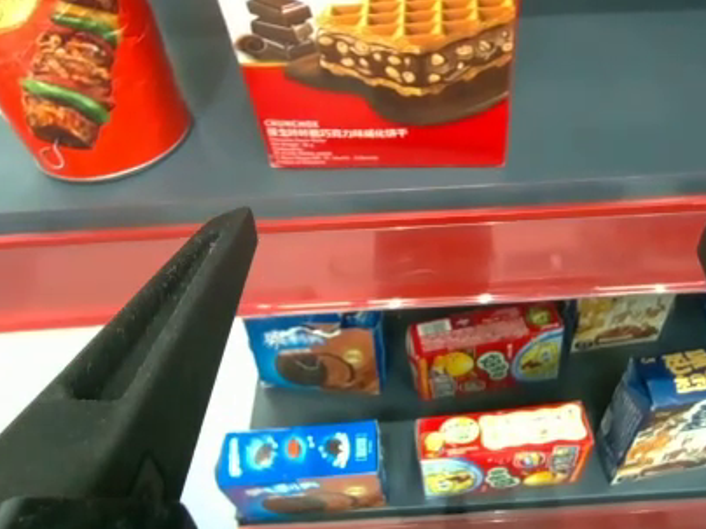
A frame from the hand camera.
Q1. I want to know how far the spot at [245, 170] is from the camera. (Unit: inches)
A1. Depth: 9.1 in.

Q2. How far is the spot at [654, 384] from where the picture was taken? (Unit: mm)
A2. 384 mm.

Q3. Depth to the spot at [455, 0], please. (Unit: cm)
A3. Depth: 16.8 cm.

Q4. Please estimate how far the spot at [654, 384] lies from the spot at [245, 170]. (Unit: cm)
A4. I'd say 32.4 cm.

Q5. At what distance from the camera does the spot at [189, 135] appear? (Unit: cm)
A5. 25.0 cm from the camera.

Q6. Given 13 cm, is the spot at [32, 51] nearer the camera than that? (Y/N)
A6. N

